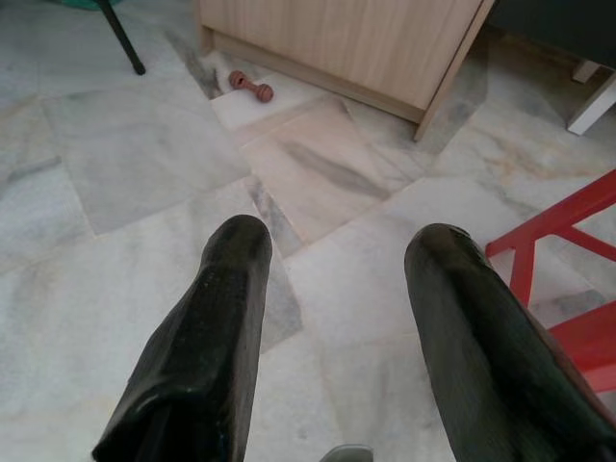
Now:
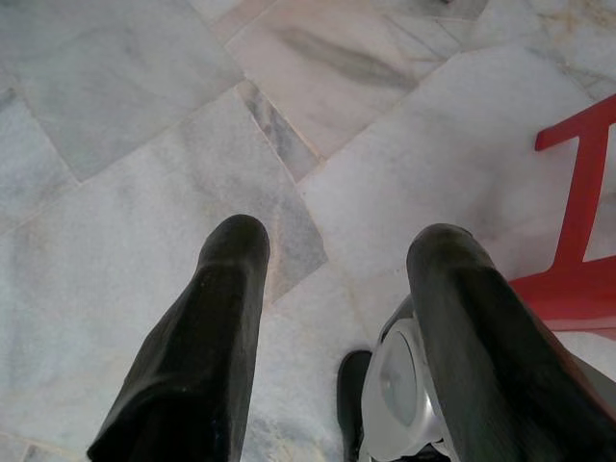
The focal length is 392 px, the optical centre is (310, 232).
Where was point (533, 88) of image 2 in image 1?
[482, 210]
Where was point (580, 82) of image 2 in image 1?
[518, 211]
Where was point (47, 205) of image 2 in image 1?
[61, 250]
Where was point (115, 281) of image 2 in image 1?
[105, 324]
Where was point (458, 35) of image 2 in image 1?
[423, 165]
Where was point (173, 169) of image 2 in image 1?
[179, 235]
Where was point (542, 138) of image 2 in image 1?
[489, 248]
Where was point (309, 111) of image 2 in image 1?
[300, 204]
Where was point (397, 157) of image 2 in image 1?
[370, 249]
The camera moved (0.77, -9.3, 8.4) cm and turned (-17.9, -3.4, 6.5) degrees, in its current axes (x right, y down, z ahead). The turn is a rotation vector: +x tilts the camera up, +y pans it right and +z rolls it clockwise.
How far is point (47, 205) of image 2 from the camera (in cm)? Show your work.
Same point in image 1: (61, 250)
Lens distortion: small
Corrected for the turn = (61, 250) rotated by (17.9, 3.4, -6.5) degrees = (84, 154)
Parallax in y = 154 - 205 = -51 px
Pixels from centre = 154 - 232 = -78 px
Depth = (focal length × move down - pixels from centre × move ahead) / parallax = (392 × (-9.3) - (-78) × 8.4) / (-51) = (-3645.6 - (-655.2)) / (-51) = -2990.4 / (-51) = 58.6 cm
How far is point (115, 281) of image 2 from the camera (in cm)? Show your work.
Same point in image 1: (105, 324)
Lens distortion: small
Corrected for the turn = (105, 324) rotated by (17.9, 3.4, -6.5) degrees = (144, 219)
Parallax in y = 219 - 281 = -62 px
Pixels from centre = 219 - 232 = -13 px
Depth = (focal length × move down - pixels from centre × move ahead) / parallax = (392 × (-9.3) - (-13) × 8.4) / (-62) = (-3645.6 - (-109.2)) / (-62) = -3536.4 / (-62) = 57.0 cm
